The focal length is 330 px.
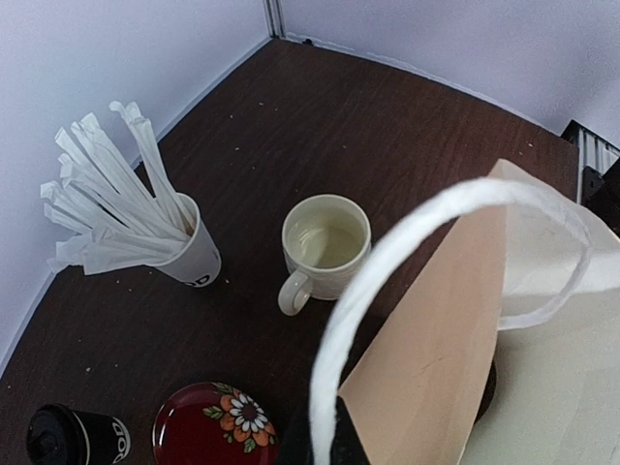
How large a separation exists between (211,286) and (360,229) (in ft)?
0.671

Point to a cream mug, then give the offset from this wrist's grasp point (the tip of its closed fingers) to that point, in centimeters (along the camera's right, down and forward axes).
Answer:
[325,242], offset (0.7, -5.3, 32.0)

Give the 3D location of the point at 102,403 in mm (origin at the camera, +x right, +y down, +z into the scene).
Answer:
(-294, 219, 339)

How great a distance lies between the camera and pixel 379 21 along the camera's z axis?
1.853 ft

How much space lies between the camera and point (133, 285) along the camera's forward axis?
413mm

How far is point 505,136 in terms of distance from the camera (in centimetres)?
48.6

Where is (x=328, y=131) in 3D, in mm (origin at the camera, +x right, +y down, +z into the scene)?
(16, -180, 508)

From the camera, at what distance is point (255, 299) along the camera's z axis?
0.393 meters

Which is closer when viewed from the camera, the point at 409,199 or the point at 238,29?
the point at 409,199

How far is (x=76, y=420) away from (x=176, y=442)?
4.77 inches

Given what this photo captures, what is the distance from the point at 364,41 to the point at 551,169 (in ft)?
1.539

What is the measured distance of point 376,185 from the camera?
0.454 m

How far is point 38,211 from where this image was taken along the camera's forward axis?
389 millimetres

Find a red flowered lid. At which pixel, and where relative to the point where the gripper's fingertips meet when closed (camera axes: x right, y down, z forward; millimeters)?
[213,426], offset (-122, 159, 228)

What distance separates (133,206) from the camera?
0.304 meters

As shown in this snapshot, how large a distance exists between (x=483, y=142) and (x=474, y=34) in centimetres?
22.5

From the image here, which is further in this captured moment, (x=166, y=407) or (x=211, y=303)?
(x=211, y=303)

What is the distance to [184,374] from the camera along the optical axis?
0.356m
